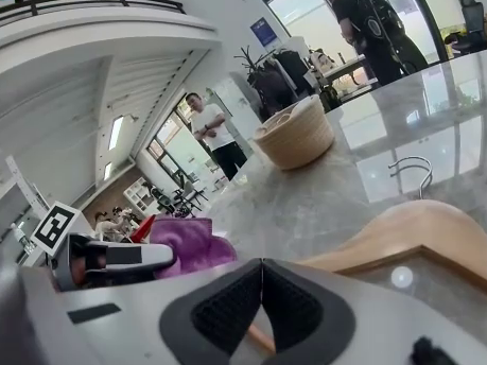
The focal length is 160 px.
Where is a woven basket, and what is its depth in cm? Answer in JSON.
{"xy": [292, 135], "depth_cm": 26.8}
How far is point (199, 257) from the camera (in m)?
0.169
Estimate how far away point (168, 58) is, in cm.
231.5
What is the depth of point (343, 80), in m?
2.012
